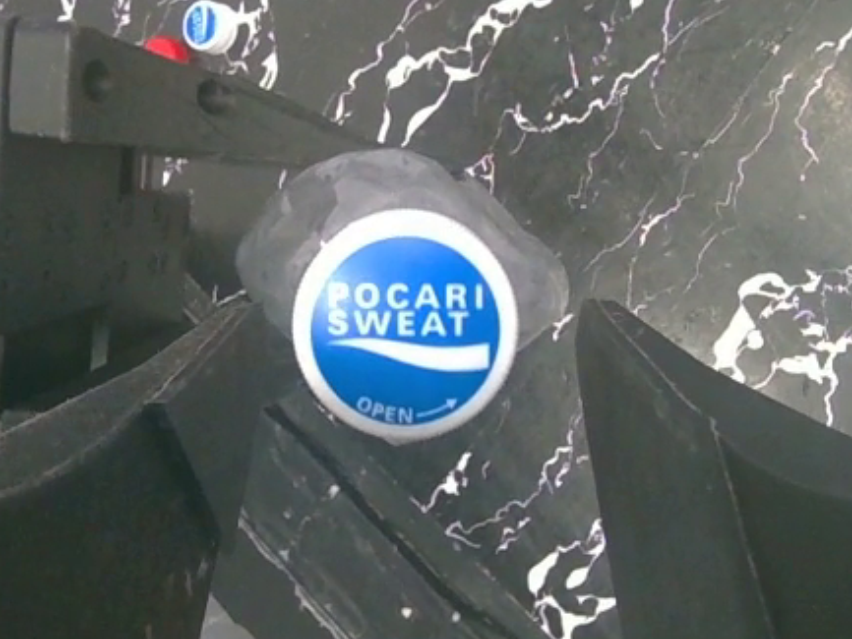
**Question:** What's the grasp width for the blue cap at pixel column 404, row 309? Reply in plain English.
**Answer:** The blue cap at pixel column 404, row 309: about 1.2 inches.

**Question:** What distance is the blue cap at pixel column 404, row 309 from the camera at? Reply in plain English.
**Answer:** I'd estimate 4.4 inches.

